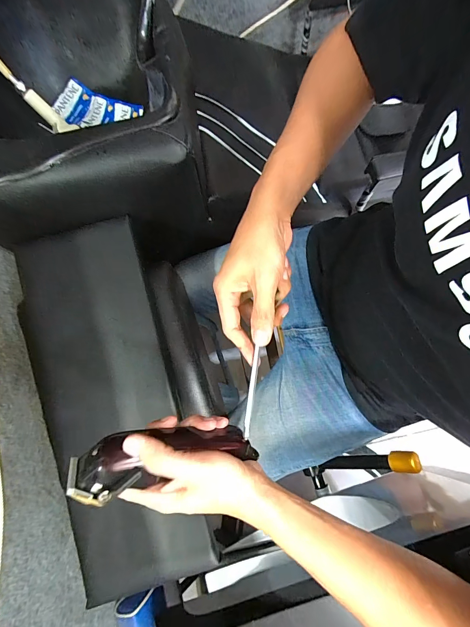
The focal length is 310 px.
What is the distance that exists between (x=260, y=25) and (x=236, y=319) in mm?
891

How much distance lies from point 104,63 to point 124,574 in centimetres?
95.3

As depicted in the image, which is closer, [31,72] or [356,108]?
[356,108]

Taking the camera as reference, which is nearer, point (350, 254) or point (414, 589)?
point (414, 589)

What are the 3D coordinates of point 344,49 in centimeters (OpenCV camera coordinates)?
(11.9, -28.7, 33.8)

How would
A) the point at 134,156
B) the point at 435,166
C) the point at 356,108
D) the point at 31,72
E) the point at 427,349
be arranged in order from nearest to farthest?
the point at 435,166
the point at 427,349
the point at 356,108
the point at 134,156
the point at 31,72

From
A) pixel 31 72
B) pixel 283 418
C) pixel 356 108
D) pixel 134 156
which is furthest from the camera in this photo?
pixel 31 72

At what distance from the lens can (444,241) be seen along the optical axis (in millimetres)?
234

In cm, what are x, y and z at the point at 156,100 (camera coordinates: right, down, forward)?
(-16.1, -43.4, 63.4)

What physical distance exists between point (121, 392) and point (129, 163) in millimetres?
362

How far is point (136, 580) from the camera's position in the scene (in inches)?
18.59

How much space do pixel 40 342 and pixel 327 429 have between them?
528 mm

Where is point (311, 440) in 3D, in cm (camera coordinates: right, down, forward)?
(13.2, 21.8, 53.4)

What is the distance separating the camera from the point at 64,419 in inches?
20.49

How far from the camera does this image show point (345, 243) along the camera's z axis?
516 mm

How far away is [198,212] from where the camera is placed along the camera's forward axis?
2.056 feet

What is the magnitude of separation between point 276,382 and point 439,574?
33.5cm

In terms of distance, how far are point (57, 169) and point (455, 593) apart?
0.68 m

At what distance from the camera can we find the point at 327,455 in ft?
1.83

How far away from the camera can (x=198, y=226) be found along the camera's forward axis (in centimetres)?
66.4

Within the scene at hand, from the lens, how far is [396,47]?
0.33 m

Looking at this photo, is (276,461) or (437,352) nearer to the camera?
(437,352)

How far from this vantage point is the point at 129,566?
46.9 centimetres
